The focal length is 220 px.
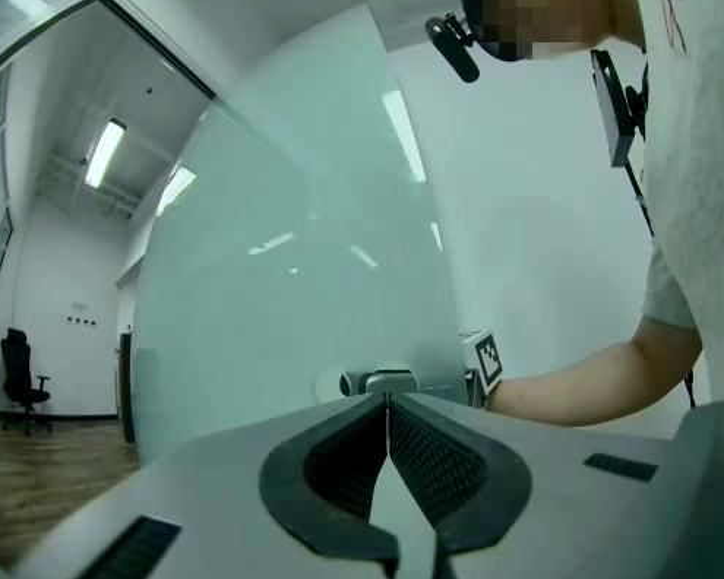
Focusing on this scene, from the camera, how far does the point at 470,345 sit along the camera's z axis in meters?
0.214

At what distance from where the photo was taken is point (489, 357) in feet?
0.716

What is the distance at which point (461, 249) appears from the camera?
480mm

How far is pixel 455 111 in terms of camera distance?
0.512 meters

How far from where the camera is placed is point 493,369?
21.6 cm
